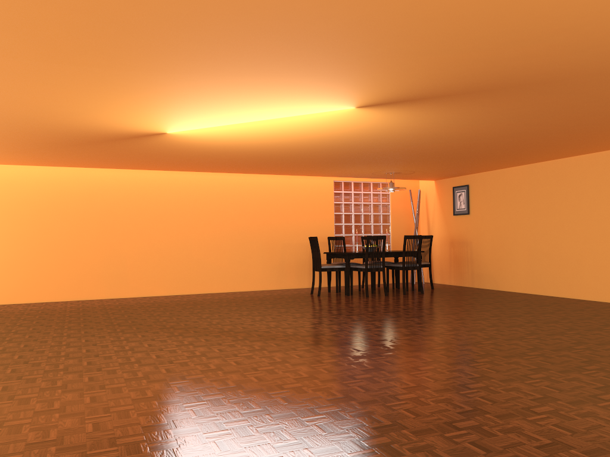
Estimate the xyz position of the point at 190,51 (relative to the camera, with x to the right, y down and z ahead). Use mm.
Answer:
(-576, -890, 2653)

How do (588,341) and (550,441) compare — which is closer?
(550,441)

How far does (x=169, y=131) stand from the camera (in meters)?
4.58

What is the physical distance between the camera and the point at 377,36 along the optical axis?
249 cm

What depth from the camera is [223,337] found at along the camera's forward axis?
4169 millimetres

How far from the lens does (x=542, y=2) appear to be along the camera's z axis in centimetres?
215

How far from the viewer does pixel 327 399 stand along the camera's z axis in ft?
8.20

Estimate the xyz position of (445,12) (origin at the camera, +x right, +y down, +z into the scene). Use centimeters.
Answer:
(60, -92, 224)

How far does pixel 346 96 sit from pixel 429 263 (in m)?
4.74

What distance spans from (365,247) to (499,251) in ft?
6.25

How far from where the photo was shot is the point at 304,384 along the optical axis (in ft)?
9.06

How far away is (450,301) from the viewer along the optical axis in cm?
623

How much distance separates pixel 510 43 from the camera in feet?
8.58

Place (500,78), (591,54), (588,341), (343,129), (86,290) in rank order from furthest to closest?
(86,290)
(343,129)
(588,341)
(500,78)
(591,54)

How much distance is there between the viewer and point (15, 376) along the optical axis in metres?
3.02

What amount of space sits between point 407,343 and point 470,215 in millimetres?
4705

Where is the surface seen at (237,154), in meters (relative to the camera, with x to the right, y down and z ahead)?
(-0.75, -0.82, 5.83)

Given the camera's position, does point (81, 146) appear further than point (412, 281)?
No

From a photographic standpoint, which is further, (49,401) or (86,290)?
(86,290)

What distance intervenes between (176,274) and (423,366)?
16.6ft

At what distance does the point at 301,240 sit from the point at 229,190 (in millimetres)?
1382

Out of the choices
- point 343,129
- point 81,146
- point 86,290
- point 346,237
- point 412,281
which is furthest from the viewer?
point 346,237

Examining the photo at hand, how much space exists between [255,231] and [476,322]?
13.4ft
